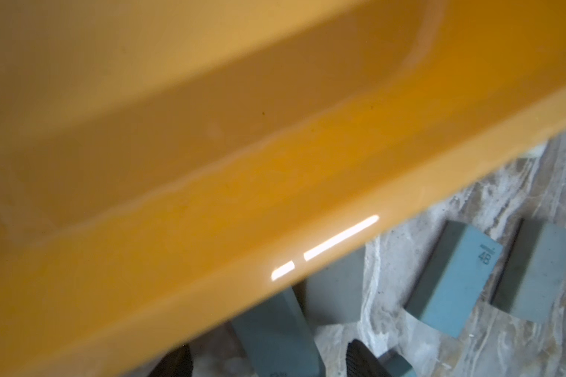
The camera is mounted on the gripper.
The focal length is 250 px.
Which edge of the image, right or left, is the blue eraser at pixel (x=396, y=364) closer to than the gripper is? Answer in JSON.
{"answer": "right"}

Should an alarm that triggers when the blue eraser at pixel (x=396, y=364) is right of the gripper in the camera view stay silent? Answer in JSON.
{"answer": "no"}

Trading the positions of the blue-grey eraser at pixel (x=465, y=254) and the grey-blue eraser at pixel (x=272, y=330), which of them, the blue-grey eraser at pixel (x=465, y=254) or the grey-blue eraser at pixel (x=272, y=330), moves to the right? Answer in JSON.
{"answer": "the grey-blue eraser"}

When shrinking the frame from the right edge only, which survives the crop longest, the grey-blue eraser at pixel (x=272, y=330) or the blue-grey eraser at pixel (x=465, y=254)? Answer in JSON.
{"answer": "the grey-blue eraser"}

